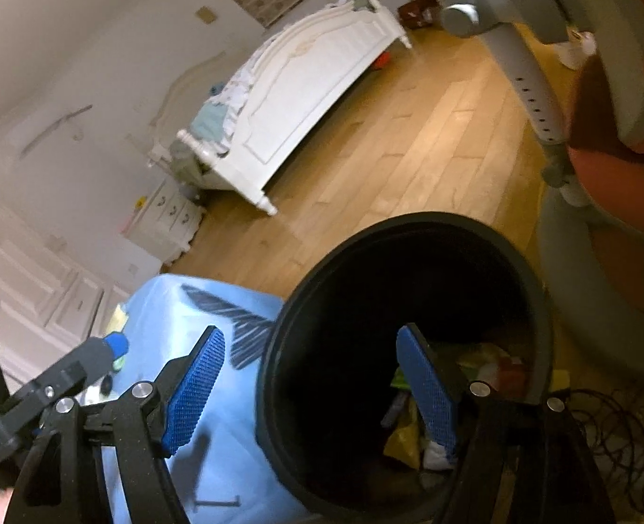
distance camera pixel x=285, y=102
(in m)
1.557 m
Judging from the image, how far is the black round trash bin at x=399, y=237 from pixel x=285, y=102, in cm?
158.2 cm
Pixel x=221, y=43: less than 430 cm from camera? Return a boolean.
true
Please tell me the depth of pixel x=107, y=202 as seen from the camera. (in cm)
238.3 cm
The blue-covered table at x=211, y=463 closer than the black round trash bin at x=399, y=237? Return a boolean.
true
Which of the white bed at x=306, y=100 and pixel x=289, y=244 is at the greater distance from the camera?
the white bed at x=306, y=100
